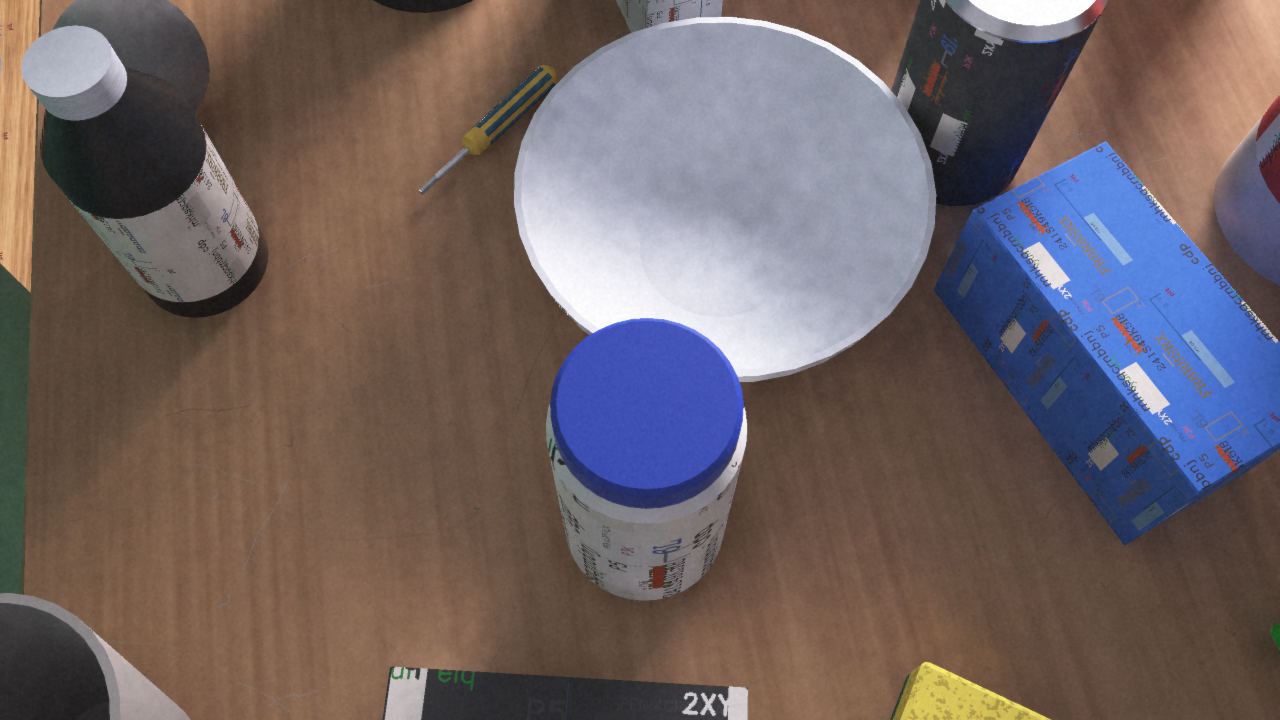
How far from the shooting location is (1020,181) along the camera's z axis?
0.541 meters

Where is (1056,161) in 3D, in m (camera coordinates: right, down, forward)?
(0.194, -0.092, 0.545)

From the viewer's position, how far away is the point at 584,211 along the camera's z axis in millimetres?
515

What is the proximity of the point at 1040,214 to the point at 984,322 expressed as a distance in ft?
0.180

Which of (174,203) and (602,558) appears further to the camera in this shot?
(174,203)

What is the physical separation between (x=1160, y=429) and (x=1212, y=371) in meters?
0.032

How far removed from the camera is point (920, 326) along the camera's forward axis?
20.08 inches

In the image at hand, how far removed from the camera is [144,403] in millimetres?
494

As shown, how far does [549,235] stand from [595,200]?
3.8 cm

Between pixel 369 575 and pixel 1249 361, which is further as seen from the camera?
pixel 369 575

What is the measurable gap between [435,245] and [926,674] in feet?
0.905

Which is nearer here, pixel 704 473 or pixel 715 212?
pixel 704 473

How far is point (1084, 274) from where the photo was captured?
0.443 meters

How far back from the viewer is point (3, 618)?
0.363 metres

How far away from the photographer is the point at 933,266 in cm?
52.2

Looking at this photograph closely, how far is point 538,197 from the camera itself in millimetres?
491

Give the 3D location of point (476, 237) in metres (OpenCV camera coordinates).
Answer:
(-0.074, -0.055, 0.528)
